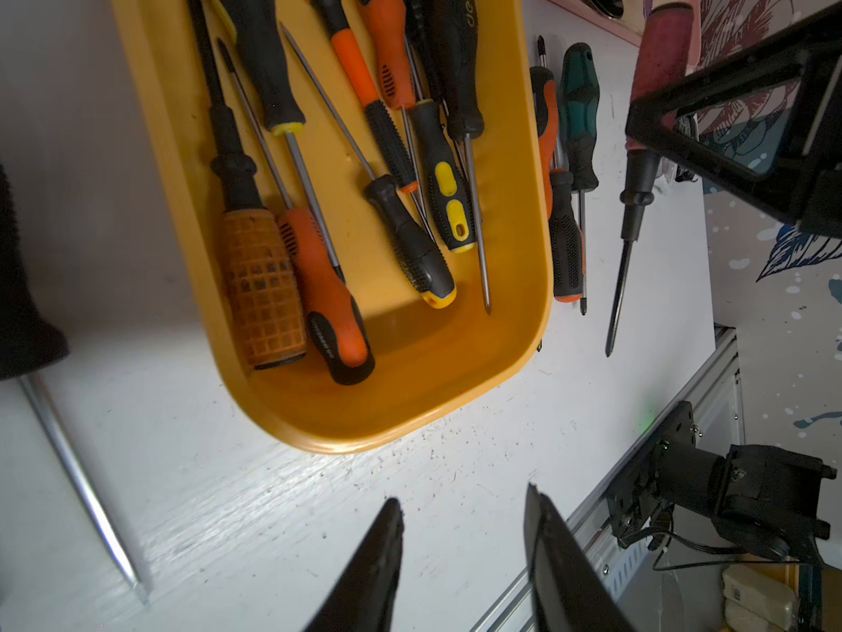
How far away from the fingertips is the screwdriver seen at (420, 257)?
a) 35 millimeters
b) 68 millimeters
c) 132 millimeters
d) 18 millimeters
c)
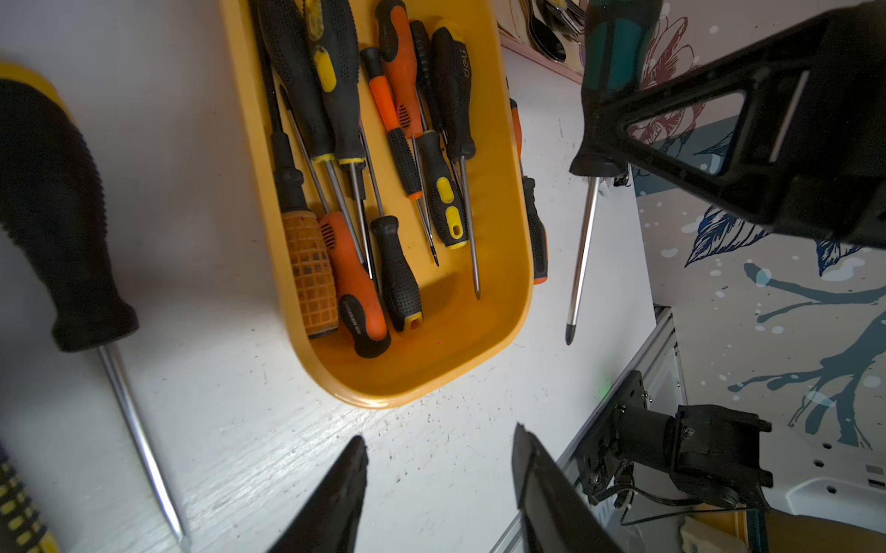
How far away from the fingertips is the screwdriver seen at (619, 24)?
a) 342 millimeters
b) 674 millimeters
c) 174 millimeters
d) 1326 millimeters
c)
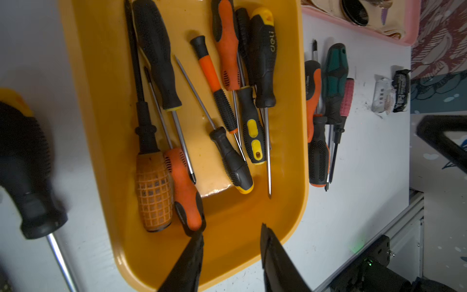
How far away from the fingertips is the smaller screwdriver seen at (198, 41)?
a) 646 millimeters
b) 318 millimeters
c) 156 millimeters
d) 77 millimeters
c)
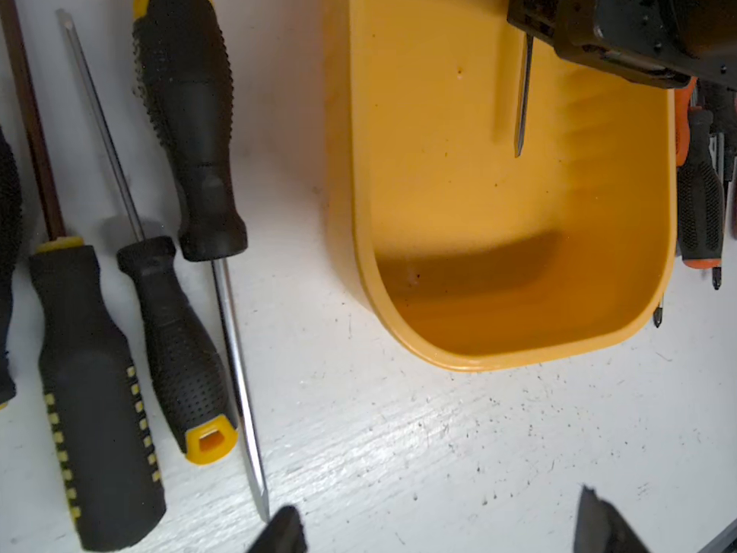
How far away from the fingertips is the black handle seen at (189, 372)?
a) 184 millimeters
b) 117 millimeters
b)
